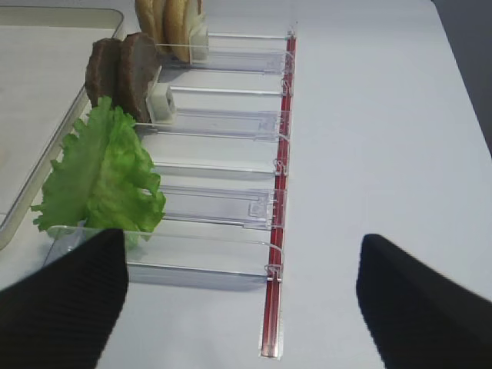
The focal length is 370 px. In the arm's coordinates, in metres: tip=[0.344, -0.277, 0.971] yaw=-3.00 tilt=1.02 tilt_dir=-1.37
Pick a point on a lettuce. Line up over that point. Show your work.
Lettuce: pixel (101, 181)
Spot straight below the gripper: (269, 358)
Error right in the image: about -0.123 m
Error up in the image: about 0.116 m
Image right, in the arm's axes = (cos(yaw), sin(yaw)) = (cos(-3.00), sin(-3.00)) = (-0.990, -0.141)
Image up, in the arm's axes = (-sin(yaw), cos(yaw)) = (0.141, -0.990)
Move = error right * image right + error up * image up = -0.123 * (-0.990, -0.141) + 0.116 * (0.141, -0.990) = (0.138, -0.097) m
Target = tip + move = (0.344, -0.277) + (0.138, -0.097) = (0.482, -0.374) m
Distance to move = sqrt(0.138^2 + (-0.097)^2) = 0.169 m
Lined up before moving (within 0.02 m)? 0.169 >= 0.02, so no
